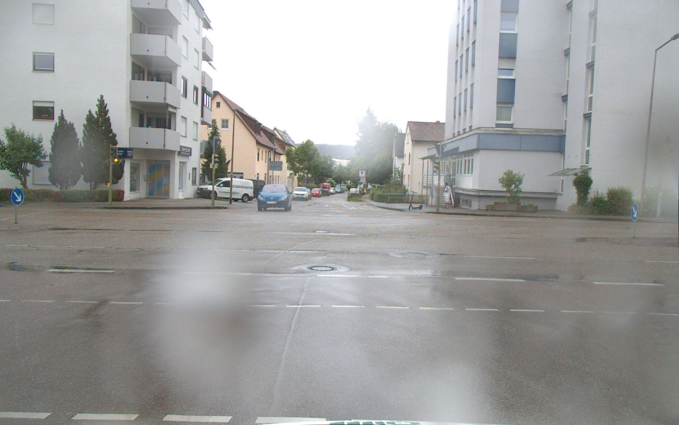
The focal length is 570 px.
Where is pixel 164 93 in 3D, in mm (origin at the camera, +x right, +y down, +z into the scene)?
(-11277, -6872, 35587)

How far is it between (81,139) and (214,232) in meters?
19.2

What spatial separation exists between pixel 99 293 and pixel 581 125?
100ft

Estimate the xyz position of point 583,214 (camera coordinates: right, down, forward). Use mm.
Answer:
(12547, 267, 30065)

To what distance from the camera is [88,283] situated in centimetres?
1094

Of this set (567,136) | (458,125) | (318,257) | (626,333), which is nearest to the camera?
(626,333)

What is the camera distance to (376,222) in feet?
79.8

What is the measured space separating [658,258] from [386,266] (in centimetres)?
795

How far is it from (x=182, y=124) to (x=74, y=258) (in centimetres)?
2816

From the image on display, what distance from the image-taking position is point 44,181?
1370 inches

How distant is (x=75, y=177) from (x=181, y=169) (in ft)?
38.5

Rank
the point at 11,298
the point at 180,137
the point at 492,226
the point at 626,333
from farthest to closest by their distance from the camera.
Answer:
the point at 180,137, the point at 492,226, the point at 11,298, the point at 626,333

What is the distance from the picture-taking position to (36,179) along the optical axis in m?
34.7

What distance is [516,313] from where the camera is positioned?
8536mm

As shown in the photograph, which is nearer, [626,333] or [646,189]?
[626,333]

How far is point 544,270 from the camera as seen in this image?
13589 millimetres

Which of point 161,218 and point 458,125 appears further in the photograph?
point 458,125

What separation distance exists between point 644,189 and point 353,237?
18.3m

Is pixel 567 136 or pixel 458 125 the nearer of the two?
pixel 567 136

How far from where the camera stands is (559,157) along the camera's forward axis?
3717 centimetres

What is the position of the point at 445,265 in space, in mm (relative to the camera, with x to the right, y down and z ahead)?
(2423, 1304, 13814)

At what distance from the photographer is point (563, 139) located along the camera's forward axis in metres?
36.7

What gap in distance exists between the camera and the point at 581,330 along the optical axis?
7377 millimetres
